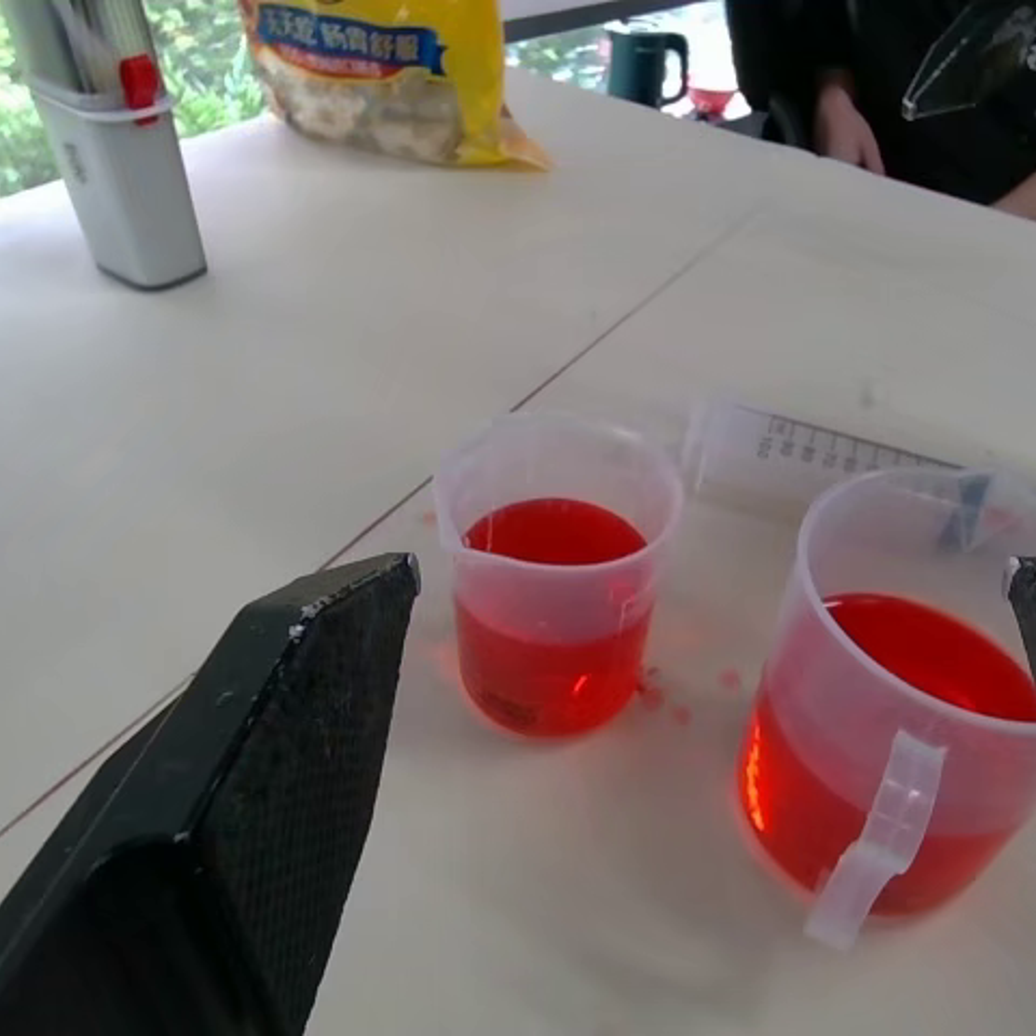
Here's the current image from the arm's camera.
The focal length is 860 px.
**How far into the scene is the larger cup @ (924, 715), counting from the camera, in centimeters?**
The larger cup @ (924, 715) sits about 18.9 centimeters away.

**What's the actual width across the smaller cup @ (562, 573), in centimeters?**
It measures about 6.3 centimeters.

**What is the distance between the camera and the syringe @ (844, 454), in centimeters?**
I'd say 36.5 centimeters.

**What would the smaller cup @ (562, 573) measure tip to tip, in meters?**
Roughly 0.105 meters.

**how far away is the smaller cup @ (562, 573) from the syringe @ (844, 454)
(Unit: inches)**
Somewhere around 6.9 inches.

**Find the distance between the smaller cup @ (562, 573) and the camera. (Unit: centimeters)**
Looks like 23.6 centimeters.

